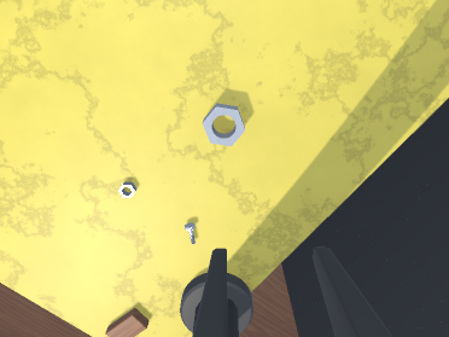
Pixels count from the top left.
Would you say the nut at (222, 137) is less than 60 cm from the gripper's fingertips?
yes
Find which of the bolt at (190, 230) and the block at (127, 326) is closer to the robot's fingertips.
bolt
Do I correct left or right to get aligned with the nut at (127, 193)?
left
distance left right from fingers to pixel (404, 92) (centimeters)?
right by 17.8
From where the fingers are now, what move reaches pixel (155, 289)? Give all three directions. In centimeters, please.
left by 9.9; down by 27.4; forward by 27.7
